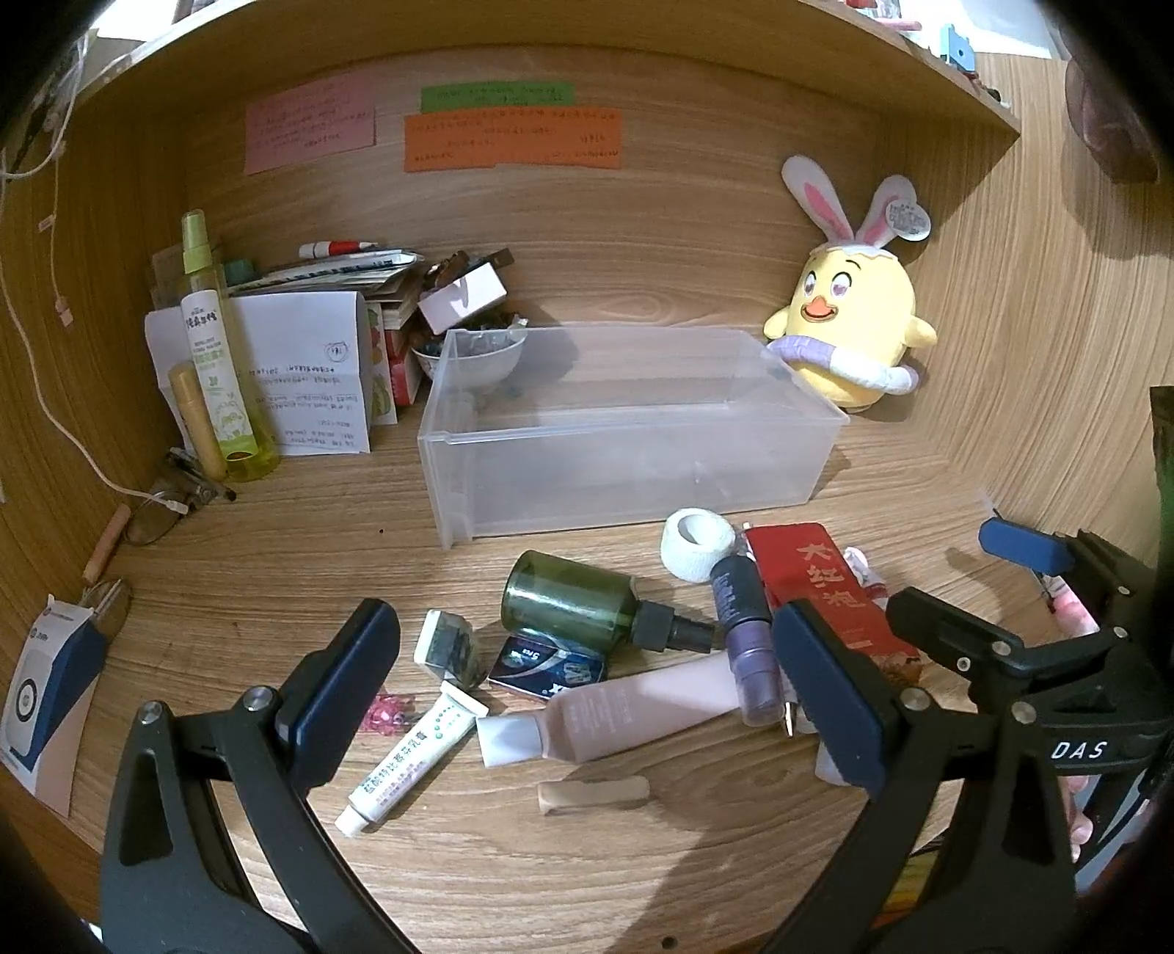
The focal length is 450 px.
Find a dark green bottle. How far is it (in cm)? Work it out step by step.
Location: (556, 597)
Edge pixels: (599, 653), (619, 573)
Size in the image = √((619 - 599)² + (653 - 573)²) = 82 px
Physical size ≈ 3.8 cm
Depth = focal length · physical size / size in the image = 450 · 3.8 / 82 = 20.9 cm
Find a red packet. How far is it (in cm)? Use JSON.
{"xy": [800, 564], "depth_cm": 21.9}
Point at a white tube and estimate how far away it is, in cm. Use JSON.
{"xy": [454, 713], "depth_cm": 16.7}
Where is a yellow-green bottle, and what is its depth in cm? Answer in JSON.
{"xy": [230, 395], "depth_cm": 25.5}
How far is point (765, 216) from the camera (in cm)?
40.7
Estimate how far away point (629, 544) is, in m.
0.268
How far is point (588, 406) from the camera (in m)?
0.392
